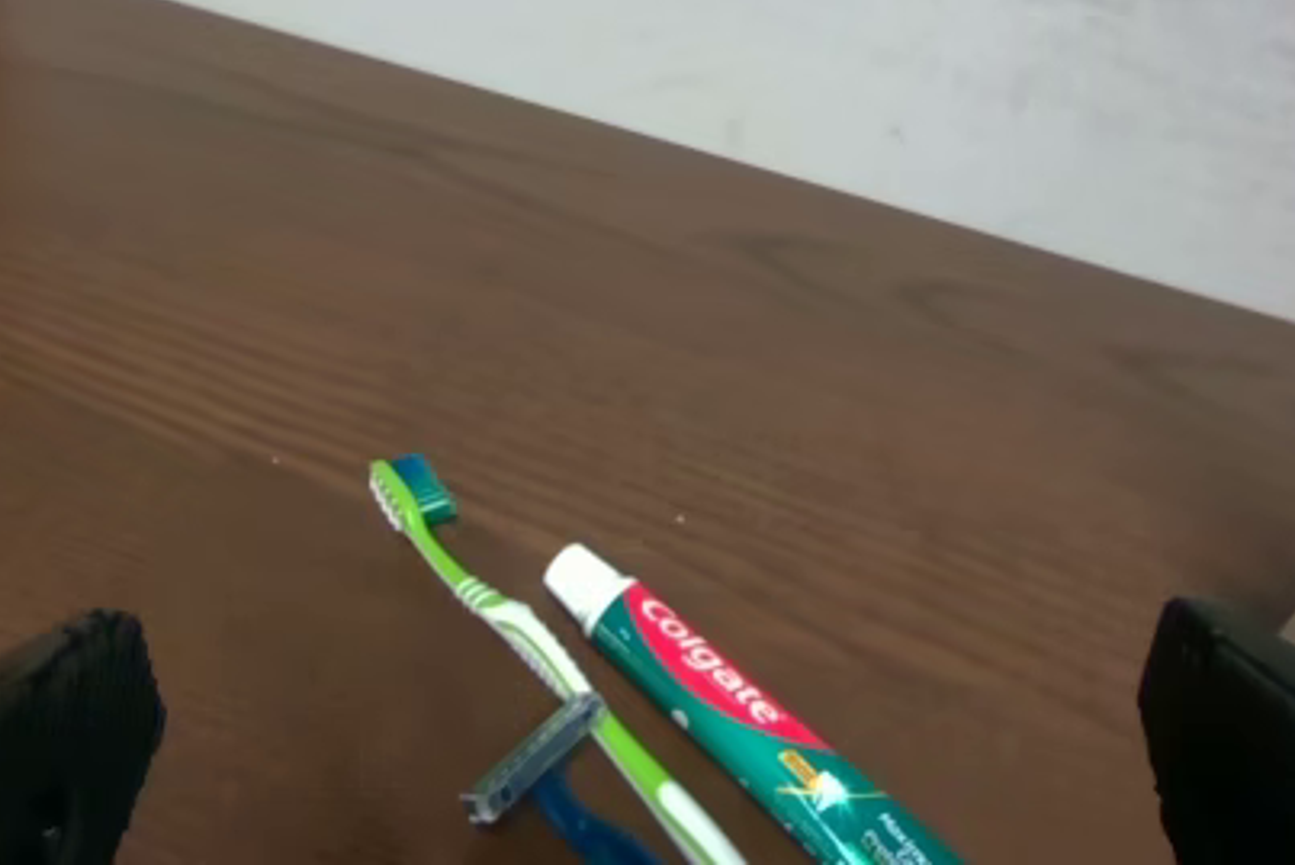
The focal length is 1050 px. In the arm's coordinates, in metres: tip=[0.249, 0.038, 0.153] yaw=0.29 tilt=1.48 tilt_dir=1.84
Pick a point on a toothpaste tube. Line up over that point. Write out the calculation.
Toothpaste tube: at (621, 606)
Going straight down, the gripper lands: below the image
Error right in the image ≈ 0.033 m
Error up in the image ≈ 0.142 m
Image right, in the arm's axes = (cos(yaw), sin(yaw)) = (cos(0.29), sin(0.29)) = (0.958, 0.286)
Image up, in the arm's axes = (-sin(yaw), cos(yaw)) = (-0.286, 0.958)
Move = error right × image right + error up × image up = 0.033 × (0.958, 0.286) + 0.142 × (-0.286, 0.958) = (-0.009, 0.145) m
New position = tip + move = (0.249, 0.038) + (-0.009, 0.145) = (0.240, 0.183) m
Distance to move = √((-0.009)² + 0.145²) = 0.145 m
Lined up before moving (within 0.02 m)? 0.145 ≥ 0.02, so no
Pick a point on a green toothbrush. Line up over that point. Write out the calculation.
Green toothbrush: at (412, 496)
Going straight down, the gripper lands: below the image
Error right in the image ≈ -0.032 m
Error up in the image ≈ 0.182 m
Image right, in the arm's axes = (cos(yaw), sin(yaw)) = (cos(0.29), sin(0.29)) = (0.958, 0.286)
Image up, in the arm's axes = (-sin(yaw), cos(yaw)) = (-0.286, 0.958)
Move = error right × image right + error up × image up = -0.032 × (0.958, 0.286) + 0.182 × (-0.286, 0.958) = (-0.083, 0.165) m
New position = tip + move = (0.249, 0.038) + (-0.083, 0.165) = (0.166, 0.203) m
Distance to move = √((-0.083)² + 0.165²) = 0.185 m
Lined up before moving (within 0.02 m)? 0.185 ≥ 0.02, so no
